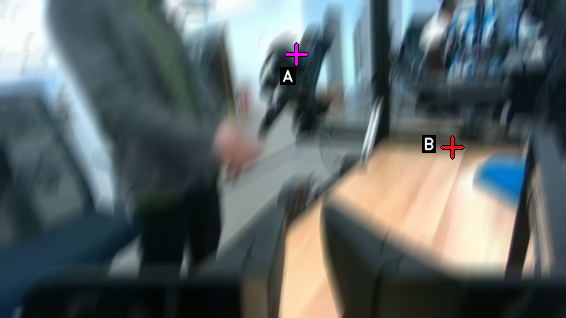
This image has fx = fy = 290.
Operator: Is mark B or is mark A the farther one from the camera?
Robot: I'd go with mark A.
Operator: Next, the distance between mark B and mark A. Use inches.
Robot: It's about 18.7 in.
